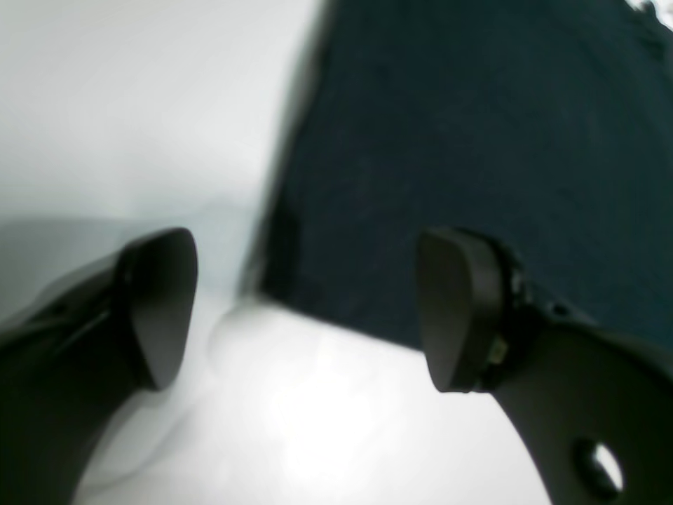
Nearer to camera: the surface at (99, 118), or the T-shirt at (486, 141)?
the surface at (99, 118)

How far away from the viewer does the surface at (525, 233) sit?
around 19.8 centimeters

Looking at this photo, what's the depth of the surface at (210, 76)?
around 13.2 centimeters

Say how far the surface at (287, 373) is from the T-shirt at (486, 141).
around 14.7 centimeters

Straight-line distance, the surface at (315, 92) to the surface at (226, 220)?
around 6.9 centimeters

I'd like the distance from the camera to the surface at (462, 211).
around 17.5 centimeters

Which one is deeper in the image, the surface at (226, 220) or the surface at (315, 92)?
the surface at (315, 92)

